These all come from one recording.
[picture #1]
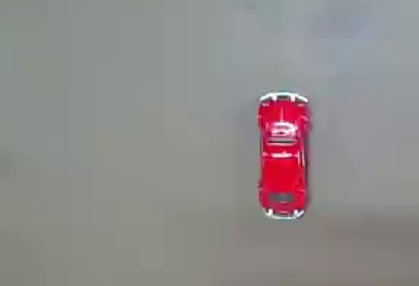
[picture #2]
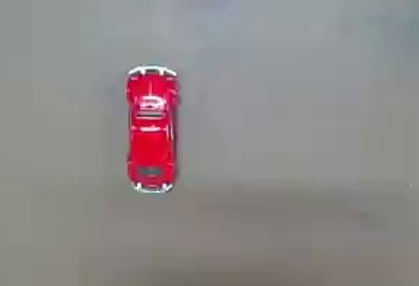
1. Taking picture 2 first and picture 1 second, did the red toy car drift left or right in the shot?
right
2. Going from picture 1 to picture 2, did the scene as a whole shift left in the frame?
yes
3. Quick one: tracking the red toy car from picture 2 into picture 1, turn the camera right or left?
right
